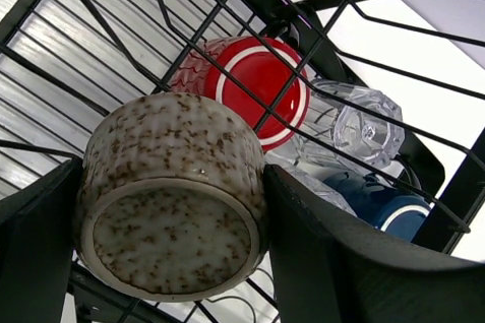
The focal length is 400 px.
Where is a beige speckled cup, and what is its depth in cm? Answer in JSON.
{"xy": [170, 217], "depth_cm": 12.2}
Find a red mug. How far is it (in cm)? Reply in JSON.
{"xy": [243, 57], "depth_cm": 27.1}
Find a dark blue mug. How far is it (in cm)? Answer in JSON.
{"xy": [393, 211], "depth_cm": 33.0}
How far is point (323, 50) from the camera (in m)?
0.346
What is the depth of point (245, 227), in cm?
12.1
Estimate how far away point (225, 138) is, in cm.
12.8
